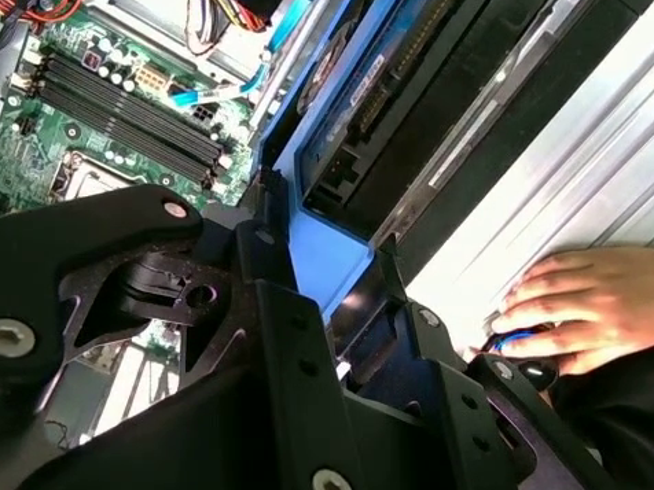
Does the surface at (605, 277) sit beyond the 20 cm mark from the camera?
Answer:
yes
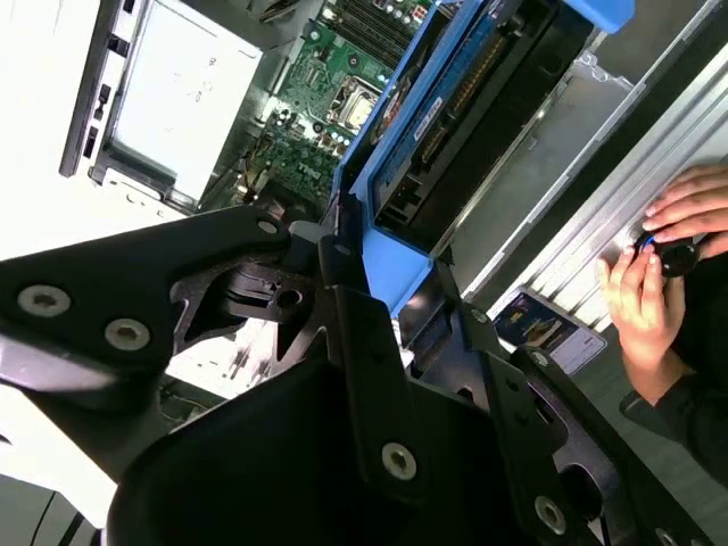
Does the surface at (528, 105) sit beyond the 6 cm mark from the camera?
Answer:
yes
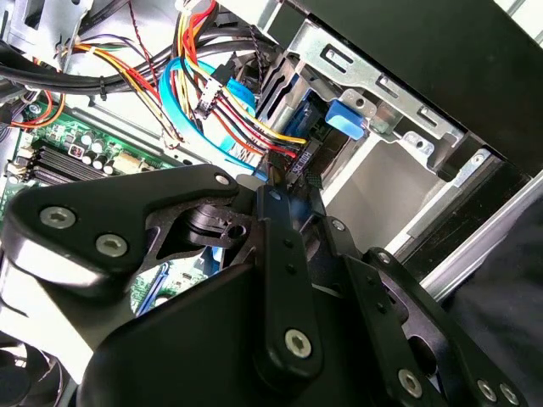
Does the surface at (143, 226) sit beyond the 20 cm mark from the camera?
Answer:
no
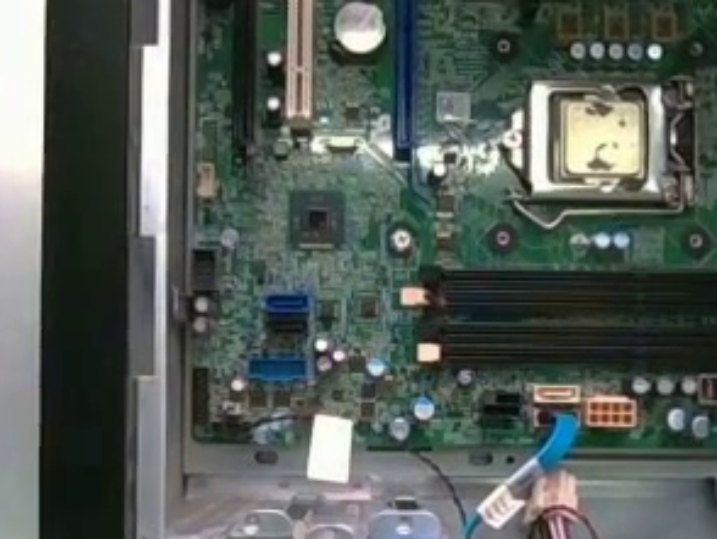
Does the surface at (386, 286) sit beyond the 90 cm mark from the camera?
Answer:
no
